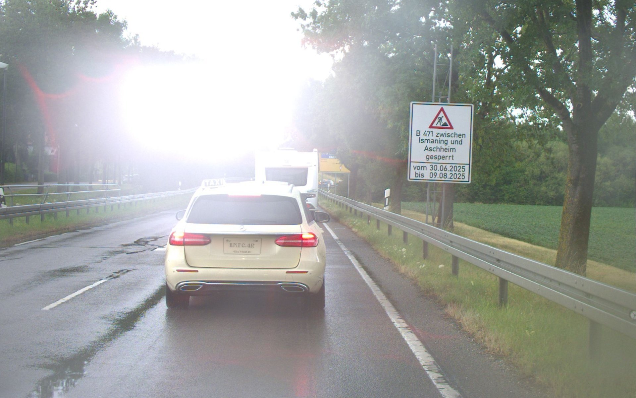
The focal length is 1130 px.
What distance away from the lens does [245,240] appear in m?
12.1

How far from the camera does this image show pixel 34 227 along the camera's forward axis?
102ft

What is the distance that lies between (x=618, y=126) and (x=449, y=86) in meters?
10.7

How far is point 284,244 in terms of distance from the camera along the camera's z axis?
12.1m

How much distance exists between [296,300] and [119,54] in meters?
68.3

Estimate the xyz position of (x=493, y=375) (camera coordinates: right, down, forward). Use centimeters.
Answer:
(140, 141, 894)

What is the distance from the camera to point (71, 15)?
222 ft

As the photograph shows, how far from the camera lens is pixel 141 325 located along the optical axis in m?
11.9

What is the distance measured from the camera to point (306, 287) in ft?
39.7

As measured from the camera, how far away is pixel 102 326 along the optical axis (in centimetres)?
1162

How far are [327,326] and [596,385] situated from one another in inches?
176

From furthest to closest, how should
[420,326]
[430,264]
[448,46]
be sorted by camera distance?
[448,46] → [430,264] → [420,326]

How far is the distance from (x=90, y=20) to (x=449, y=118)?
37.7 m

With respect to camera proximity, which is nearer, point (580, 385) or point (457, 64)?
point (580, 385)

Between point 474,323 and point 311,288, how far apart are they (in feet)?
5.82

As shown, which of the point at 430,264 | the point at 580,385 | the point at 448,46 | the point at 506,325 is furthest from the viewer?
the point at 448,46

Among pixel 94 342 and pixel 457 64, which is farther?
pixel 457 64

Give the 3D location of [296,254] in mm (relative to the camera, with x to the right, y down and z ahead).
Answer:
(-203, 630, 12155)

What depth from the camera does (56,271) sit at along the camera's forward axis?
18.8 m

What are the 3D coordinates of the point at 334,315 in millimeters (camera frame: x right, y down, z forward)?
(205, 1362, 12905)

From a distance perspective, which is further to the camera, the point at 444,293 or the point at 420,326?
the point at 444,293

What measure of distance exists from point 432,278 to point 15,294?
5838 mm

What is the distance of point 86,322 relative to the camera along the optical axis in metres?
12.0
